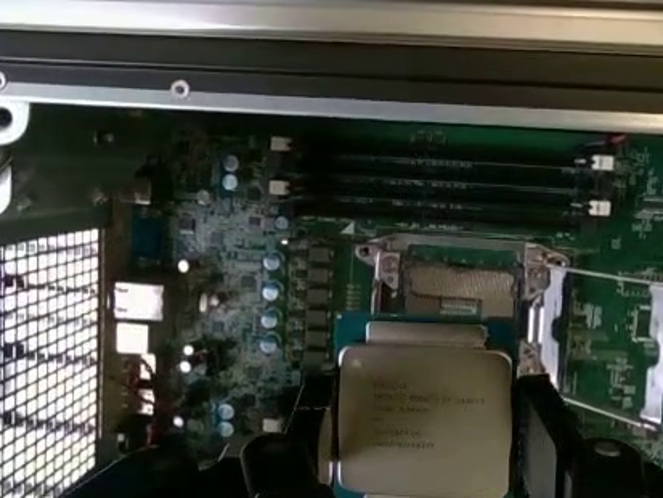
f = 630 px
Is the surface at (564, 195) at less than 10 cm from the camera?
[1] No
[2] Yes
1
